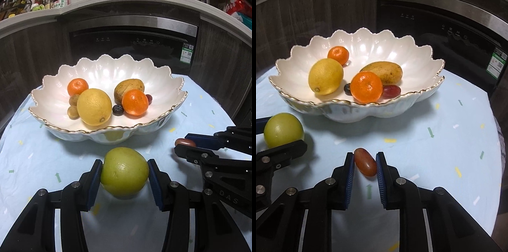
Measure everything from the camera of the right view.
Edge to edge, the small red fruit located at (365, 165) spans 1.7 centimeters.
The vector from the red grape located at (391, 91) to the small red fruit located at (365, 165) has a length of 12.0 centimeters.
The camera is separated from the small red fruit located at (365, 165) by 11.0 centimeters.
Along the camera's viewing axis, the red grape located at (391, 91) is 18.8 centimeters out.
